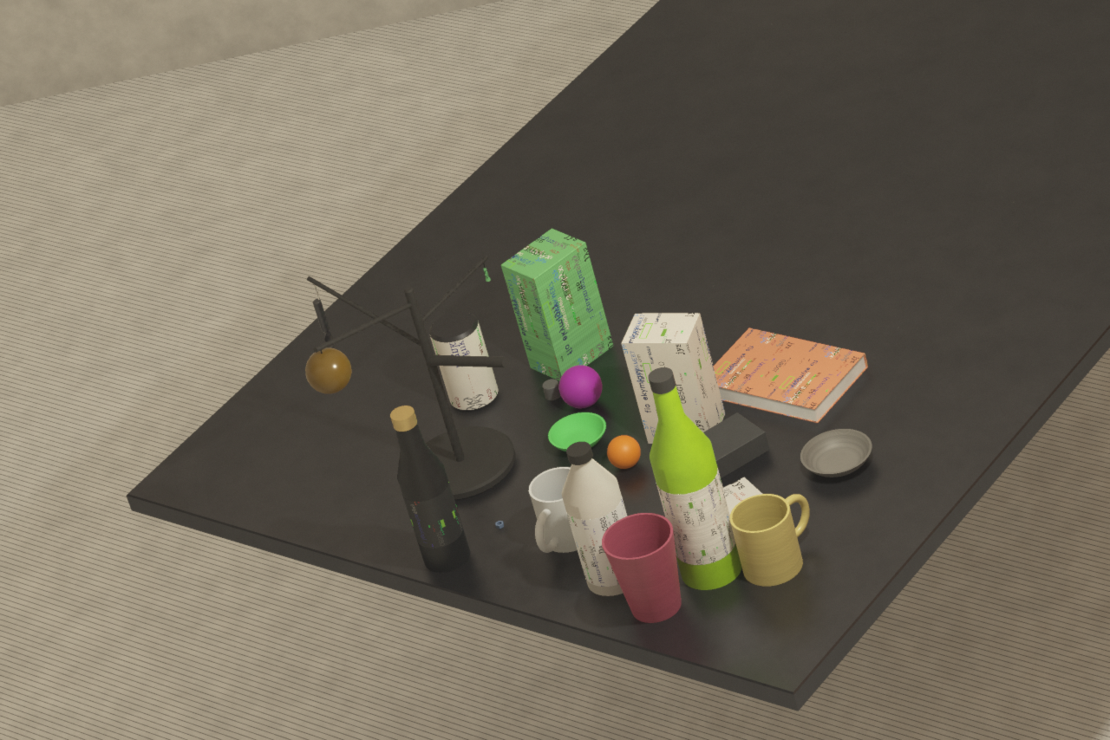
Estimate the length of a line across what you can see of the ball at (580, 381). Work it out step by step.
Actual size: about 5.5 cm
Opposite edges: (580, 365), (580, 407)
Size in the image = 407 - 365 = 42 px
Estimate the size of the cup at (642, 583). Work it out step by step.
Actual size: about 13.2 cm
Opposite edges: (634, 513), (647, 622)
Size in the image = sqrt((647 - 634)^2 + (622 - 513)^2) = 110 px
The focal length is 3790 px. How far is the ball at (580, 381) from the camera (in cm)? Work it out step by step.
Distance from the camera = focal length * actual size / size in the image = 3790 * 5.5 / 42 = 496.3 cm
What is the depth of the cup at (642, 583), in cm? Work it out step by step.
Distance from the camera = focal length * actual size / size in the image = 3790 * 13.2 / 110 = 454.8 cm
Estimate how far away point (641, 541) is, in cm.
459.6
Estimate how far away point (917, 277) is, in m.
5.041
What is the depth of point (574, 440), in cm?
491.5
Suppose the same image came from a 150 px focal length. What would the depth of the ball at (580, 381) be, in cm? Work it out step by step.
Distance from the camera = focal length * actual size / size in the image = 150 * 5.5 / 42 = 19.6 cm
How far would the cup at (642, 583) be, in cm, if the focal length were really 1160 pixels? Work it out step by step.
Distance from the camera = focal length * actual size / size in the image = 1160 * 13.2 / 110 = 139.2 cm
